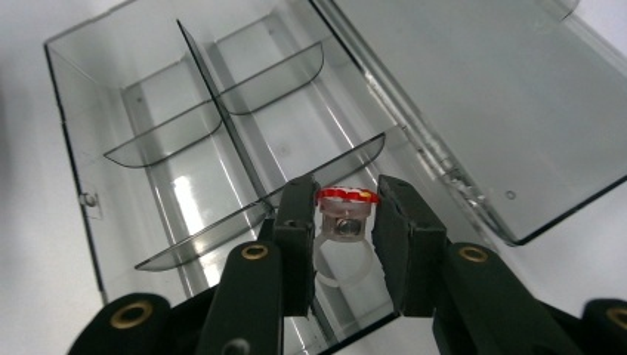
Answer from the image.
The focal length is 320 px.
farther from lens, pixel x=559, y=185 or pixel x=127, y=88 ... Pixel x=127, y=88.
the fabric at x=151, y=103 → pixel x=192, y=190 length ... Not in frame.
the lid at x=481, y=95 distance to camera ... 0.16m.
pixel x=65, y=292 depth estimate ... 0.16m.
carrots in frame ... 0.
